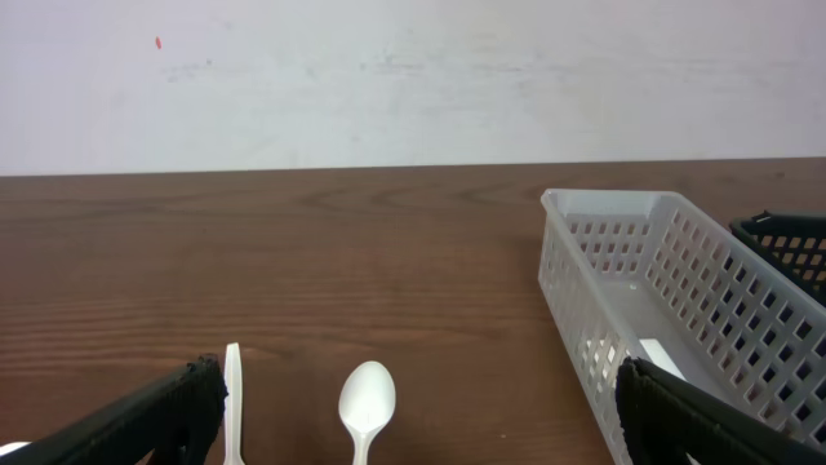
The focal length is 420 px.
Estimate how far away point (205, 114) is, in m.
0.535
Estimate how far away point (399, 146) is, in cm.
59.1
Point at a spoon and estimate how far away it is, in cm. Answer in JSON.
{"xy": [368, 392], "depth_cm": 28.4}
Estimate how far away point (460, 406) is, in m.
0.283
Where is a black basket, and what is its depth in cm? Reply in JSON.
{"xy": [784, 237], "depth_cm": 35.9}
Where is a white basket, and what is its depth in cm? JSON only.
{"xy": [664, 295], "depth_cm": 36.3}
